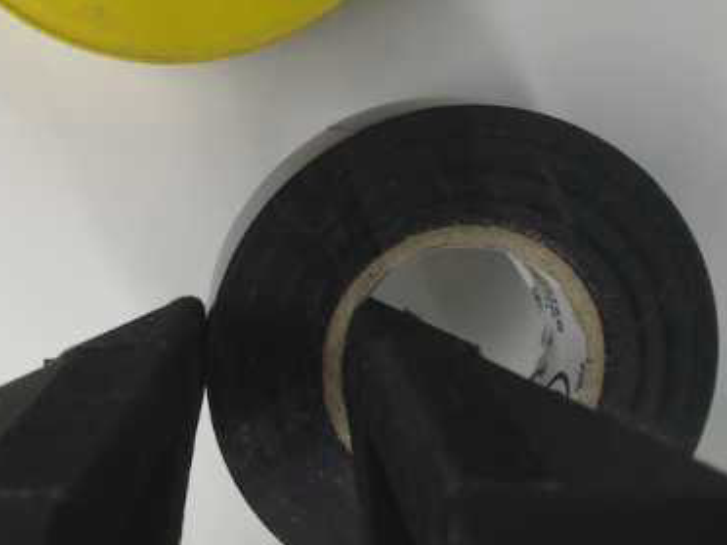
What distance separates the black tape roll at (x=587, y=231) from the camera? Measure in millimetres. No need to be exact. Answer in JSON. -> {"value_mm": 153}
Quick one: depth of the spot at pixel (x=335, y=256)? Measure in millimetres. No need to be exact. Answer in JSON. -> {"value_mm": 151}
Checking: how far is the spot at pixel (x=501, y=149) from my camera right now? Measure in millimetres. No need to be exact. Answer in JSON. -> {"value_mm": 151}
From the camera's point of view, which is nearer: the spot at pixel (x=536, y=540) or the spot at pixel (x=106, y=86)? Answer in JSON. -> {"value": "spot at pixel (x=536, y=540)"}
